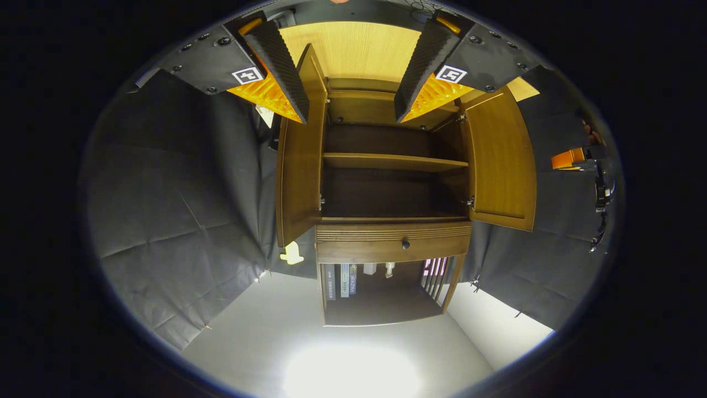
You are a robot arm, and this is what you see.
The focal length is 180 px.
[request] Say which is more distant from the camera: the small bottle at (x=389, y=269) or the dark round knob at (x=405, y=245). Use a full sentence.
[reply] Depth comparison of the small bottle at (x=389, y=269) and the dark round knob at (x=405, y=245): the farther is the small bottle.
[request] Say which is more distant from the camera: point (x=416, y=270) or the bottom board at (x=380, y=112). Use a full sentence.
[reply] From the camera's viewpoint, the farther of point (x=416, y=270) and the bottom board at (x=380, y=112) is point (x=416, y=270).
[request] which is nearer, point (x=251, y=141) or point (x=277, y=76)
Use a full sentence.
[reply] Comparing point (x=251, y=141) and point (x=277, y=76), the smaller distance from the camera belongs to point (x=277, y=76).
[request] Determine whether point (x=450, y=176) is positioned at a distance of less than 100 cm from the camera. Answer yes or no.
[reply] yes
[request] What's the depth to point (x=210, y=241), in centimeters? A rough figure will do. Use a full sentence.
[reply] Point (x=210, y=241) lies at roughly 65 cm from the camera.
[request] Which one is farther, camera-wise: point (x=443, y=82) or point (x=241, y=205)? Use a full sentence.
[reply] Seen from the camera, of point (x=443, y=82) and point (x=241, y=205) the further one is point (x=241, y=205).
